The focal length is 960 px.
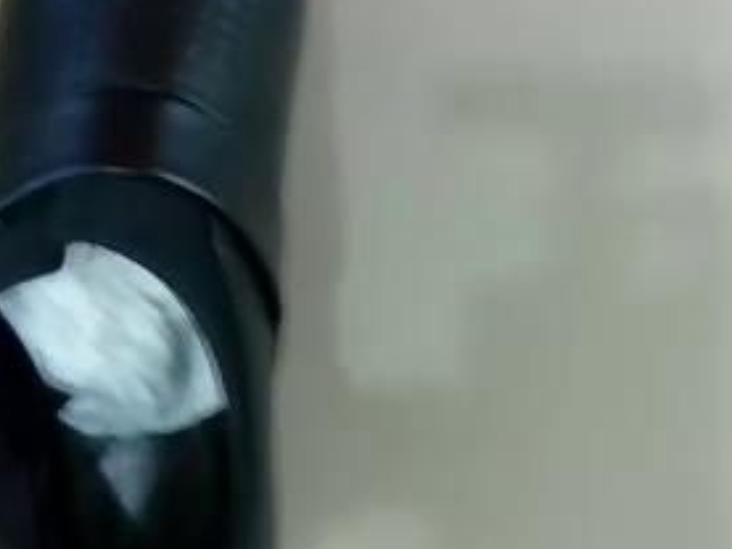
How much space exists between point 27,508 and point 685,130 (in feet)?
0.67

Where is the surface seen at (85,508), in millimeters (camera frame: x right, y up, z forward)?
(-59, -49, 193)

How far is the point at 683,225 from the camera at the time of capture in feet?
0.89

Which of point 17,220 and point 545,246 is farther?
point 545,246

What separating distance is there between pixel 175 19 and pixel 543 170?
11.6cm

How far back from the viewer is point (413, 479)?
0.914 ft

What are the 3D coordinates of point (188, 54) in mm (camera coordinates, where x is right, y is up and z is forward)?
(-39, 48, 205)

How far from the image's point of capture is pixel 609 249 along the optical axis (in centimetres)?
27.2

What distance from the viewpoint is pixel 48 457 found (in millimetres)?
193

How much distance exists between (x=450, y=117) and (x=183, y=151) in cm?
10.3

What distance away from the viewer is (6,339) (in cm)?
19.2

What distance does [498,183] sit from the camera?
0.27 meters

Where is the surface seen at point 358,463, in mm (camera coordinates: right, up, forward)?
(-3, -55, 279)

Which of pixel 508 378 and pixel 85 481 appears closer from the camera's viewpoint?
pixel 85 481

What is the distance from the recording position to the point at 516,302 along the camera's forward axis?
0.898 feet

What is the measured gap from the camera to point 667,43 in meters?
0.27

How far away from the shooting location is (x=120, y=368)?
0.19m

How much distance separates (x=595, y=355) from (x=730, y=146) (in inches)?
2.92

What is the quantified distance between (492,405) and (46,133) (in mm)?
150

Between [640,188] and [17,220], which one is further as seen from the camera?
[640,188]

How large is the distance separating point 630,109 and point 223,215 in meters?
0.14
